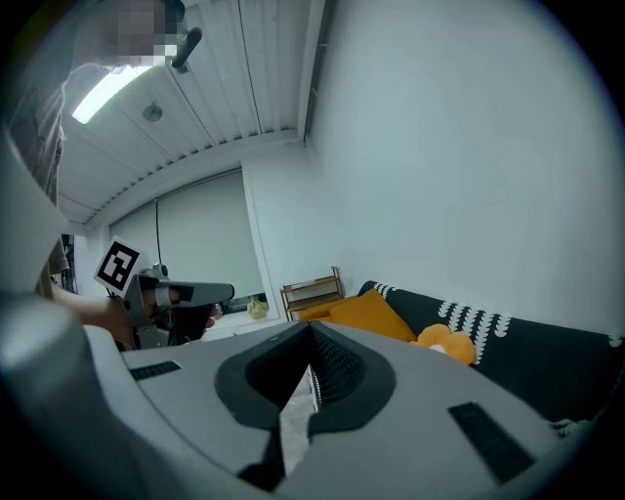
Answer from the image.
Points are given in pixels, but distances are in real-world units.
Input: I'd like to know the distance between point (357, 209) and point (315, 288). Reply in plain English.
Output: Just about 118 cm.
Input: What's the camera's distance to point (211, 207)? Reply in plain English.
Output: I'd say 203 cm.
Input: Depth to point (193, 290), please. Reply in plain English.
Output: That's 15 cm.
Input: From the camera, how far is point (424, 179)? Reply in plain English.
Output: I'd estimate 54 cm.
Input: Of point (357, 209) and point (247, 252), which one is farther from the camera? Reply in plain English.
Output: It would be point (247, 252).
